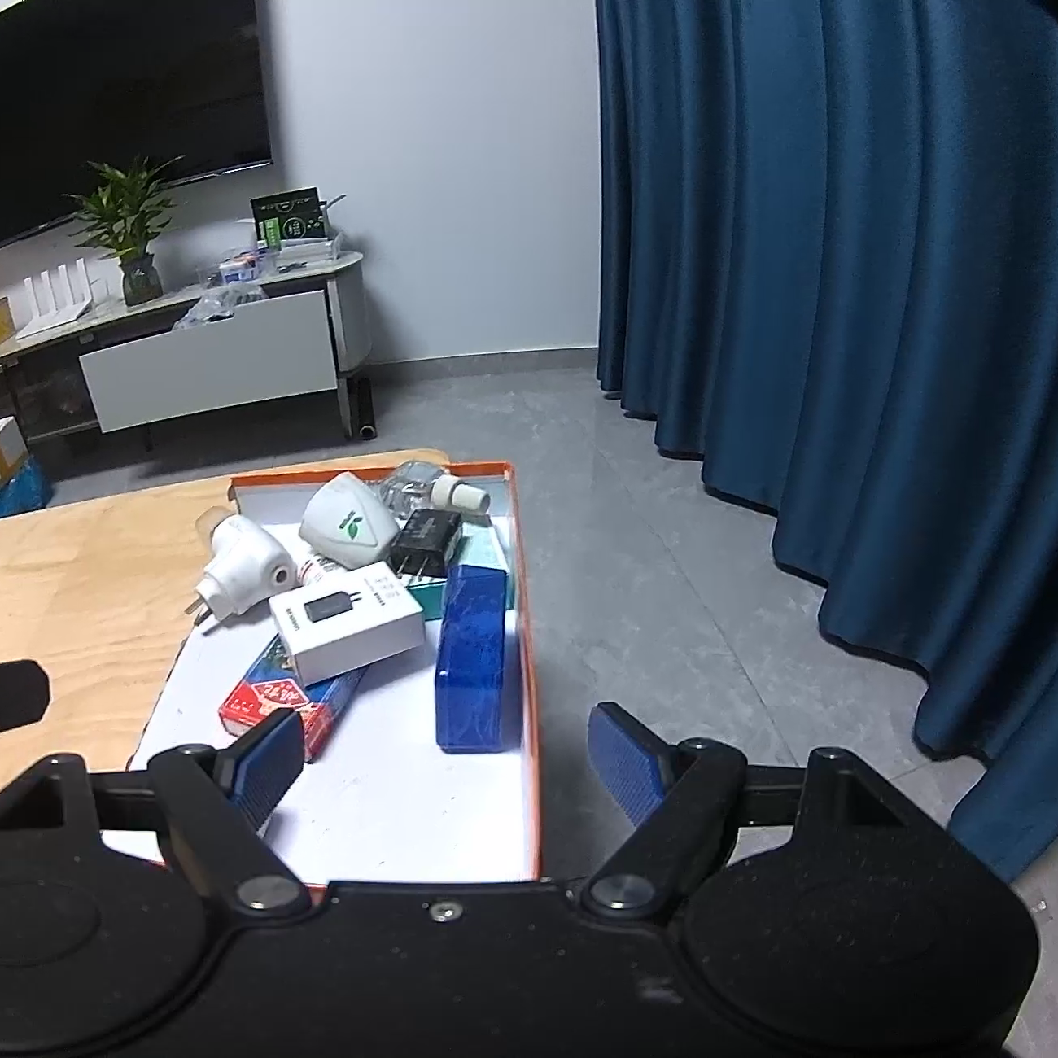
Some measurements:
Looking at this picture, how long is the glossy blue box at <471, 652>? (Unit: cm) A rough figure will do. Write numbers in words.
Nine centimetres.
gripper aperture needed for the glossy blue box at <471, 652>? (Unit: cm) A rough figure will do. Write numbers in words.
Three centimetres.
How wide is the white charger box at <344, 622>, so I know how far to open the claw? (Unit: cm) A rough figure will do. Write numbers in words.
Seven centimetres.
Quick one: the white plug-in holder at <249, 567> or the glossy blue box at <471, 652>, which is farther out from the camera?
The white plug-in holder.
